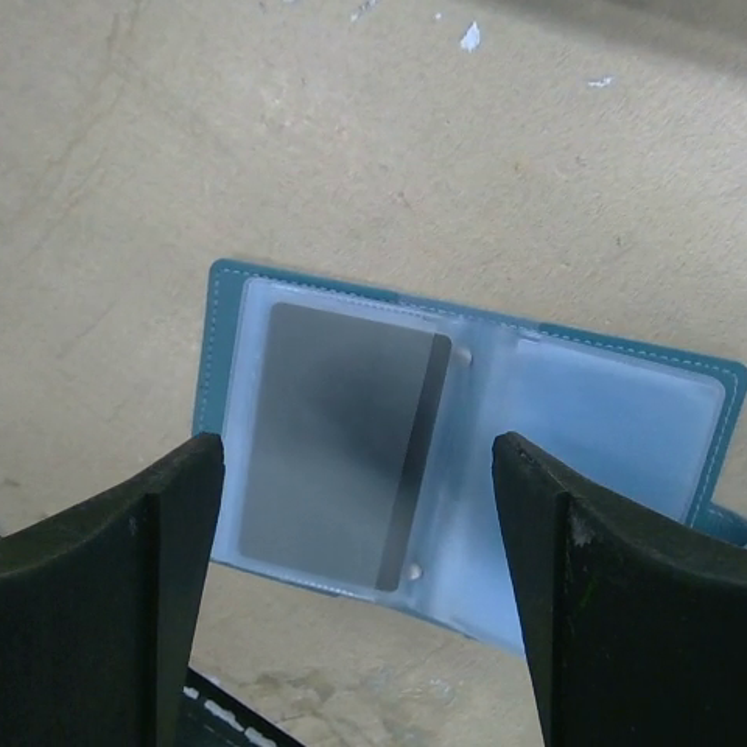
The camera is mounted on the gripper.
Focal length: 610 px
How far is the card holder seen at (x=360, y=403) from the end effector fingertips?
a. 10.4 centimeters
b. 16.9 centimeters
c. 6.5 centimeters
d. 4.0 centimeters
d
